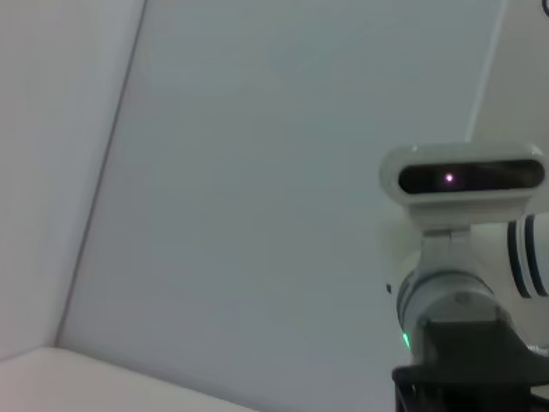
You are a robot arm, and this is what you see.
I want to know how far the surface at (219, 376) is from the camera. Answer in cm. 99.6 centimetres
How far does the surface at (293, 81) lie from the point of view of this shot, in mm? 970 millimetres
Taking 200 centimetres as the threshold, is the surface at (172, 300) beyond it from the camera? Nope
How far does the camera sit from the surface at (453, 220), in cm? 58.2 centimetres
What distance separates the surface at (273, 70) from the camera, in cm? 97.4 centimetres
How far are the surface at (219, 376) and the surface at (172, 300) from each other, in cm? 10.2 centimetres
